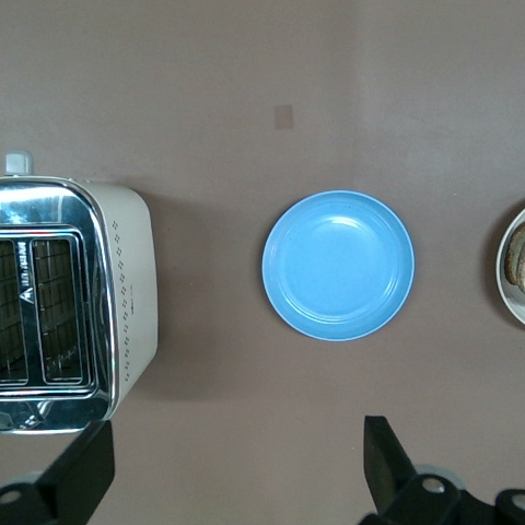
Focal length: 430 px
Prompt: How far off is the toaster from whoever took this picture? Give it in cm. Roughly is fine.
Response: 40

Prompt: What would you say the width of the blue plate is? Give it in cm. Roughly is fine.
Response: 20

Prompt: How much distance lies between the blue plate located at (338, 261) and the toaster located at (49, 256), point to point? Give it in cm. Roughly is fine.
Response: 34

